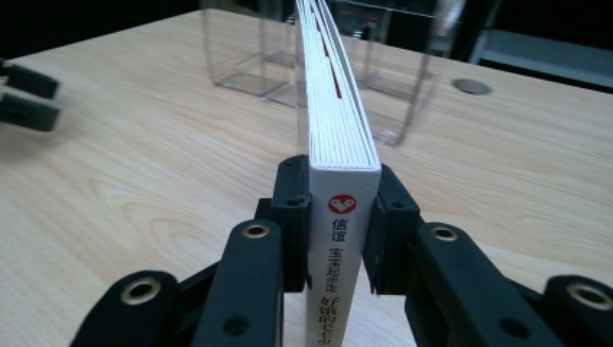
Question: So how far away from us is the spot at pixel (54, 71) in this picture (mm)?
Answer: 402 mm

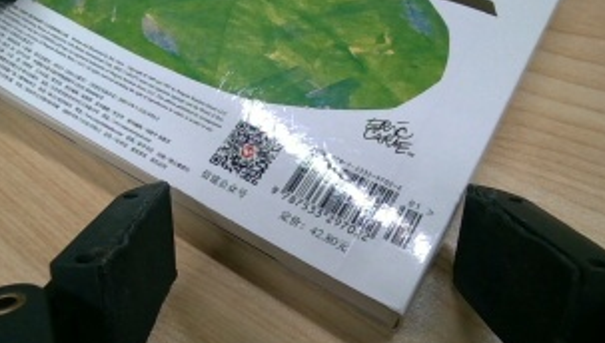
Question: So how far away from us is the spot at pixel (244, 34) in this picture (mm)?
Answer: 115 mm

